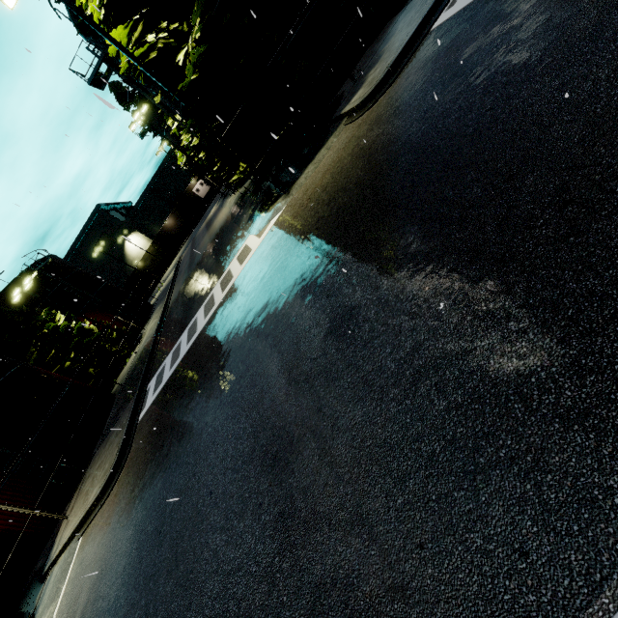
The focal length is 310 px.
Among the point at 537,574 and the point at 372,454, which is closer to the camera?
the point at 537,574

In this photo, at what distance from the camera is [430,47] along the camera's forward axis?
8.48 m

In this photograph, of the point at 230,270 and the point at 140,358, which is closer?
the point at 230,270

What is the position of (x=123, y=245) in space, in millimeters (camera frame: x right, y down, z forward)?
(-36639, -12467, 60906)

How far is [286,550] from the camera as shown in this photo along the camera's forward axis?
3.61m

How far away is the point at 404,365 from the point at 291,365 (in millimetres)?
2521

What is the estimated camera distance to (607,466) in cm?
196

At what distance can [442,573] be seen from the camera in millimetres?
2352

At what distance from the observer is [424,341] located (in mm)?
3590

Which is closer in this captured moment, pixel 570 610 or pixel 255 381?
pixel 570 610

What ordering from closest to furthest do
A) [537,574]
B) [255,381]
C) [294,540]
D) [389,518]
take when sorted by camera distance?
[537,574]
[389,518]
[294,540]
[255,381]

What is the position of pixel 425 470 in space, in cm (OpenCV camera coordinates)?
(107, 149, 284)

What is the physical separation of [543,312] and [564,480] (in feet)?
4.42

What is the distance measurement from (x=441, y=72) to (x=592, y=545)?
28.4ft

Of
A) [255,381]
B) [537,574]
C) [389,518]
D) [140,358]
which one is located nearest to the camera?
[537,574]

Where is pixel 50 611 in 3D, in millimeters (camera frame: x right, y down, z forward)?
(-7687, 9009, 9195)

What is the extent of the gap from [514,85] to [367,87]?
727cm

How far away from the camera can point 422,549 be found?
2533 millimetres

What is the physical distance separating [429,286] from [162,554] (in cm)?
680

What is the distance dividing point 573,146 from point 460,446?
3416 millimetres

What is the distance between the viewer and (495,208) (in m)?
3.77

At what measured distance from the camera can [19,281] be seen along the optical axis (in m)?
30.4

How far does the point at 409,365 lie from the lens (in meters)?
3.58
